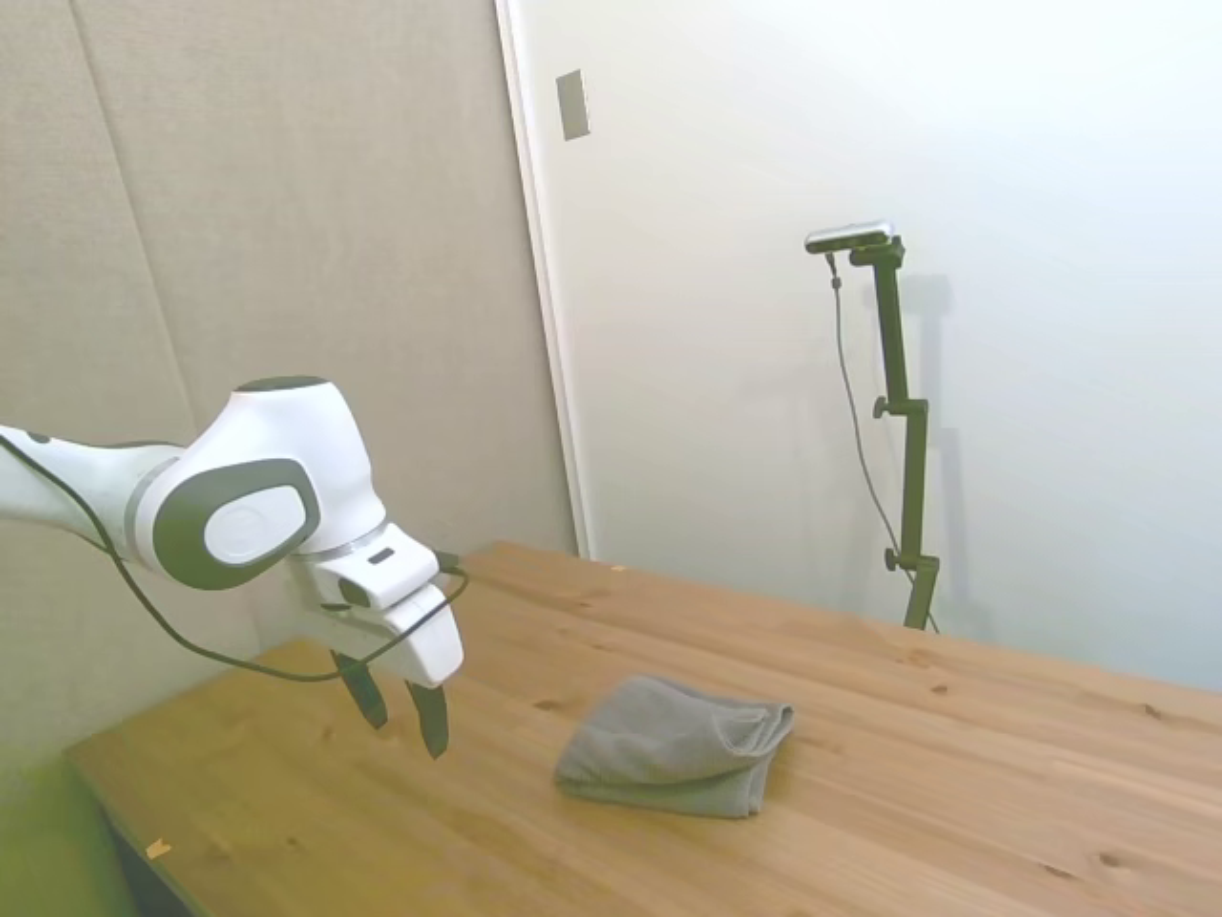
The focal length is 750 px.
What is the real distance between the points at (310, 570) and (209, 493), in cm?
11.8
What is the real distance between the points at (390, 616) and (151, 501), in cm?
18.2
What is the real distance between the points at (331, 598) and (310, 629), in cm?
12.3
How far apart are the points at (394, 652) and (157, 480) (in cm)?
22.0
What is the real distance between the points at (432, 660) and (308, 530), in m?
0.14
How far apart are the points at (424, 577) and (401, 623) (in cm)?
4.0
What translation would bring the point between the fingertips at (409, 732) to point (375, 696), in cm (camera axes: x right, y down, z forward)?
-3.7, -2.9, 1.6
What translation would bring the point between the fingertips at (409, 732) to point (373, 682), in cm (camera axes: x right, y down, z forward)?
-3.8, -4.2, 1.3
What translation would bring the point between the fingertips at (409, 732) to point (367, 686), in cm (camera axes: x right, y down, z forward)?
-4.2, -4.0, 0.8
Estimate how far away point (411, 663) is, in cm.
60.3
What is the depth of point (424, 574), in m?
0.59
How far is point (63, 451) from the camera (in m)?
0.54
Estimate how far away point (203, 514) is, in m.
0.49
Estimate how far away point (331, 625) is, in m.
0.66
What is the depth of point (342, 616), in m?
0.65
